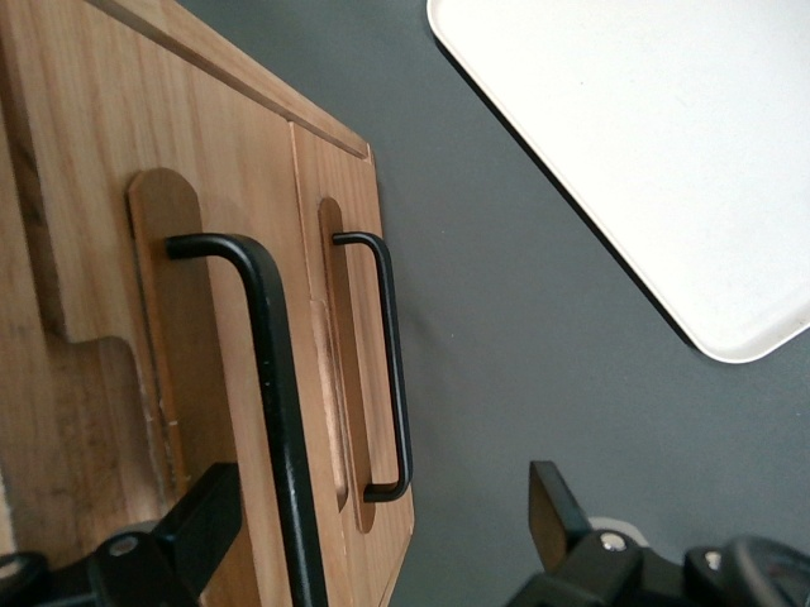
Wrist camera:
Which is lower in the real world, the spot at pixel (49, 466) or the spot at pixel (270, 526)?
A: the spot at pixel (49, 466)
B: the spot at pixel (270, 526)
B

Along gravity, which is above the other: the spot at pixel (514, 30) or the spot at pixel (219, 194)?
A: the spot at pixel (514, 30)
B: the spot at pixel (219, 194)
B

